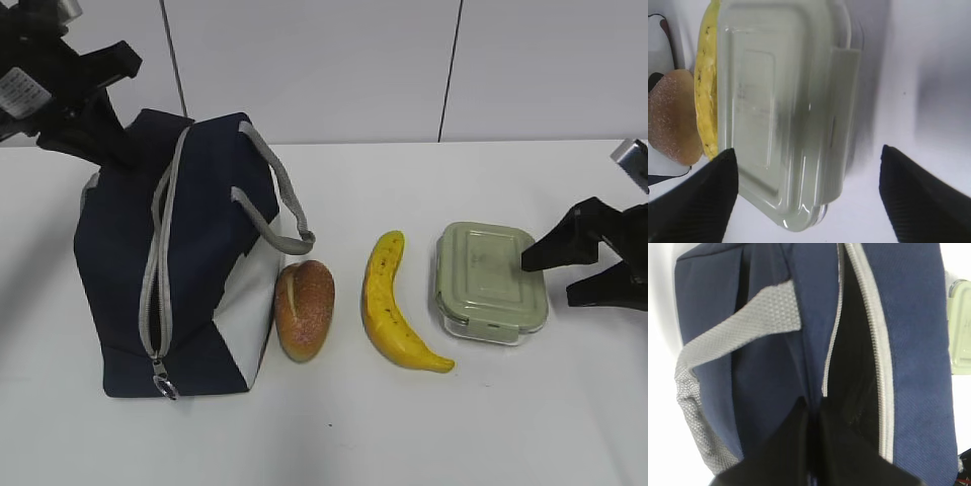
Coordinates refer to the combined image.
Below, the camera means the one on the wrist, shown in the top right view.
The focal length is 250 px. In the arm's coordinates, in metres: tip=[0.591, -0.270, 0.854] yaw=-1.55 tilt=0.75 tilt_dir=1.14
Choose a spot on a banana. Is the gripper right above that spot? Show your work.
Banana: at (706, 91)
Where the gripper would land: (825, 157)
Gap right in the picture ≈ -0.154 m
Gap up in the picture ≈ 0.030 m
Picture right, in the arm's axes = (cos(yaw), sin(yaw)) = (cos(-1.55), sin(-1.55)) = (0.021, -1.000)
Picture up, in the arm's axes = (-sin(yaw), cos(yaw)) = (1.000, 0.021)
Move = gap right × picture right + gap up × picture up = -0.154 × (0.021, -1.000) + 0.030 × (1.000, 0.021) = (0.027, 0.155) m
Goal = tip + move = (0.591, -0.270) + (0.027, 0.155) = (0.618, -0.115) m
Distance to move = √(0.027² + 0.155²) = 0.157 m
Lined up (within 0.02 m)? 0.157 ≥ 0.02, so no
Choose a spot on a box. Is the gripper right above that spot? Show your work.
Box: at (779, 101)
Where the gripper would land: (825, 157)
Gap right in the picture ≈ -0.026 m
Gap up in the picture ≈ 0.030 m
Picture right, in the arm's axes = (cos(yaw), sin(yaw)) = (cos(-1.55), sin(-1.55)) = (0.021, -1.000)
Picture up, in the arm's axes = (-sin(yaw), cos(yaw)) = (1.000, 0.021)
Move = gap right × picture right + gap up × picture up = -0.026 × (0.021, -1.000) + 0.030 × (1.000, 0.021) = (0.029, 0.027) m
Goal = tip + move = (0.591, -0.270) + (0.029, 0.027) = (0.620, -0.243) m
Distance to move = √(0.029² + 0.027²) = 0.040 m
Lined up (within 0.02 m)? 0.040 ≥ 0.02, so no
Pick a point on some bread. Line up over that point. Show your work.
Bread: at (671, 122)
Where the gripper would land: (825, 157)
Gap right in the picture ≈ -0.217 m
Gap up in the picture ≈ -0.004 m
Picture right, in the arm's axes = (cos(yaw), sin(yaw)) = (cos(-1.55), sin(-1.55)) = (0.021, -1.000)
Picture up, in the arm's axes = (-sin(yaw), cos(yaw)) = (1.000, 0.021)
Move = gap right × picture right + gap up × picture up = -0.217 × (0.021, -1.000) + (-0.004) × (1.000, 0.021) = (-0.009, 0.217) m
Goal = tip + move = (0.591, -0.270) + (-0.009, 0.217) = (0.582, -0.053) m
Distance to move = √((-0.009)² + 0.217²) = 0.217 m
Already lined up (within 0.02 m)? 0.217 ≥ 0.02, so no
